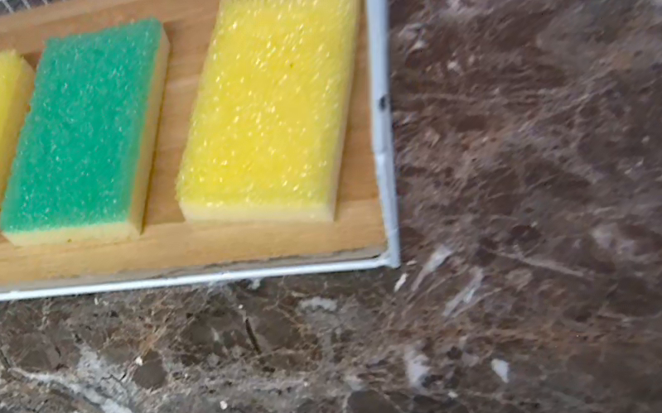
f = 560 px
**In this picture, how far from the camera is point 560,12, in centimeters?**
~30cm

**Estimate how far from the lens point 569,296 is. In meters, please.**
~0.23m

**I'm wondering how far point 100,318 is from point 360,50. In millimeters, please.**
~178mm

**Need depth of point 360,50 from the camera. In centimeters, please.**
~29cm

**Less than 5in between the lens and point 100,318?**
no

